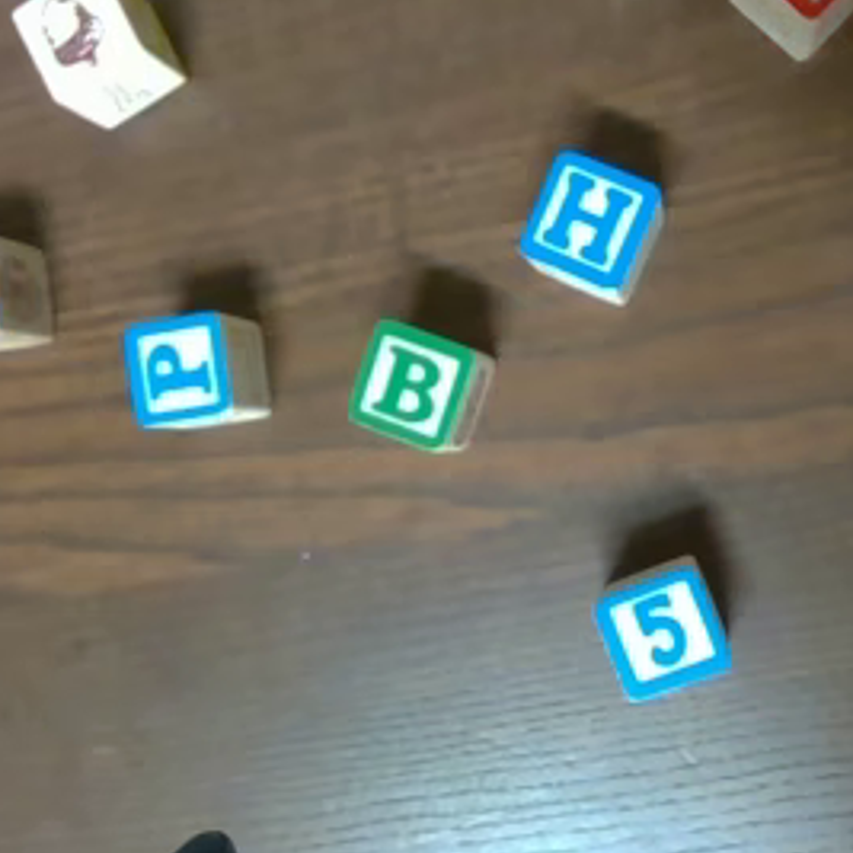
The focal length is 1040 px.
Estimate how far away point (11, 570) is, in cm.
34.3
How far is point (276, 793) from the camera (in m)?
0.336
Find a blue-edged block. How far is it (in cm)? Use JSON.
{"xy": [656, 608], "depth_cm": 28.3}
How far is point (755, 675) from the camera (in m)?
0.311
